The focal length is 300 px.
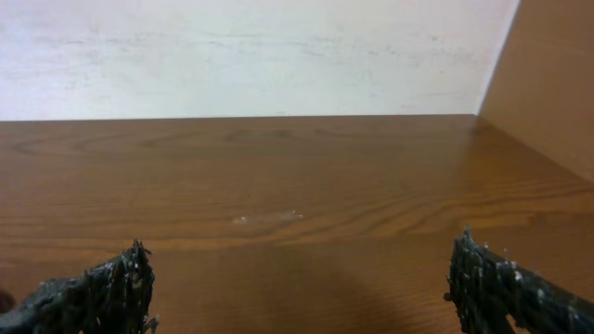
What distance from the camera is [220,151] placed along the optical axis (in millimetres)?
485

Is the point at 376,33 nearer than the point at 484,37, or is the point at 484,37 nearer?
the point at 376,33

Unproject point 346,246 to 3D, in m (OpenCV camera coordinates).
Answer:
(0.057, 0.087, 0.326)

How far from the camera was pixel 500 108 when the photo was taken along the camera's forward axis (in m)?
0.641

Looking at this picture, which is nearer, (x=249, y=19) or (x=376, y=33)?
(x=249, y=19)

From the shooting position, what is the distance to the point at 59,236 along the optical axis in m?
0.320

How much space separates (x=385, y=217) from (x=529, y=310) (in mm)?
315

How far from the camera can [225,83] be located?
56.7cm

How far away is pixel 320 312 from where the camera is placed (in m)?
0.258

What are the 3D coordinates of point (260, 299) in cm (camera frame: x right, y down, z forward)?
(-3.0, 11.8, 26.6)

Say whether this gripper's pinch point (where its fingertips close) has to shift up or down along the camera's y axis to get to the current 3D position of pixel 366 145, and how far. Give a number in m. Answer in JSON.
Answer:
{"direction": "up", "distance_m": 0.071}

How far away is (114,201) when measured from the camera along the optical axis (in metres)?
0.372

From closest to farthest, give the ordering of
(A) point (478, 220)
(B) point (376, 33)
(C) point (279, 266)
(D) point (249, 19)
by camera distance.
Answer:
(C) point (279, 266) < (A) point (478, 220) < (D) point (249, 19) < (B) point (376, 33)

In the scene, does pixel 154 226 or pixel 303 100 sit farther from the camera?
pixel 303 100

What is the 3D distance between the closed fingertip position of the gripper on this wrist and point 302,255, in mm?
224

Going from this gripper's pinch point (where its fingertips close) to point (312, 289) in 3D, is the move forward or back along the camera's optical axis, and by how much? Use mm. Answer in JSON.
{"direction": "forward", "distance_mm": 183}

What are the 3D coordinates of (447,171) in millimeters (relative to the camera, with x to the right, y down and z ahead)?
(243, 9, 474)

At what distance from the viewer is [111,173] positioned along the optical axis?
0.425 meters

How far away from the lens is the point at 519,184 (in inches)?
17.99

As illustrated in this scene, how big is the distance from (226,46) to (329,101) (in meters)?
0.227

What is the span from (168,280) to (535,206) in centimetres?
47.0

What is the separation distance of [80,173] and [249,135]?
10.19 inches

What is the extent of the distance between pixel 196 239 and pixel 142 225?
0.068m

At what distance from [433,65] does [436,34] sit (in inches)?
2.37

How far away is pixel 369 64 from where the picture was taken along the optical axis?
59.7 centimetres

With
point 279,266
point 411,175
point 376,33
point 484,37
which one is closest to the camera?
point 279,266

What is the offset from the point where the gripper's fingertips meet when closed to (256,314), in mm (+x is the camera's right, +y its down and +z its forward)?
(-32, 91, 159)
